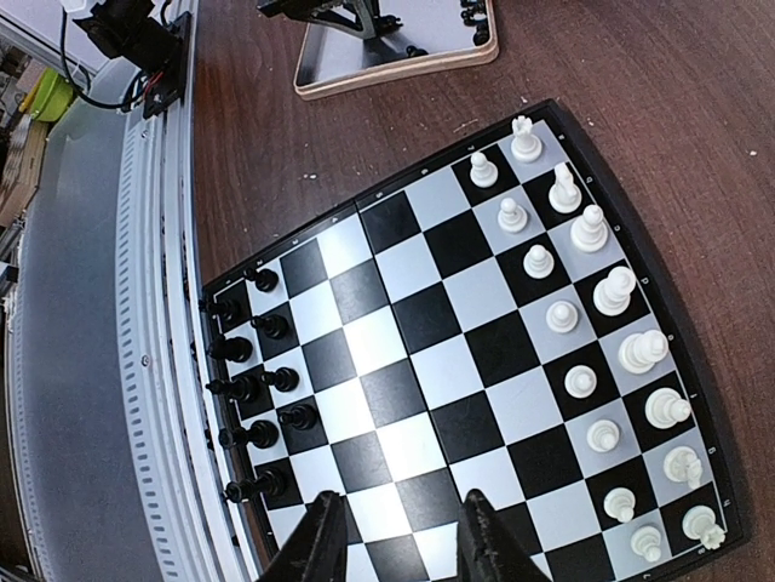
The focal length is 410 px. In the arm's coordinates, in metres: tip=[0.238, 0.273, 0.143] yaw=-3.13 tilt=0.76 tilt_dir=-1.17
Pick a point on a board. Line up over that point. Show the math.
Board: at (426, 357)
Spot straight below the gripper: (477, 451)
Offset right in the image ≈ -0.025 m
Offset up in the image ≈ 0.051 m
Image right, in the arm's axes = (cos(yaw), sin(yaw)) = (cos(-3.13), sin(-3.13)) = (-1.000, -0.012)
Image up, in the arm's axes = (-sin(yaw), cos(yaw)) = (0.012, -1.000)
Move = offset right × image right + offset up × image up = -0.025 × (-1.000, -0.012) + 0.051 × (0.012, -1.000) = (0.026, -0.051) m
Goal = tip + move = (0.238, 0.273) + (0.026, -0.051) = (0.264, 0.222) m
Length of the move = √(0.026² + (-0.051)²) = 0.057 m
Already lined up (within 0.02 m)? 0.057 ≥ 0.02, so no
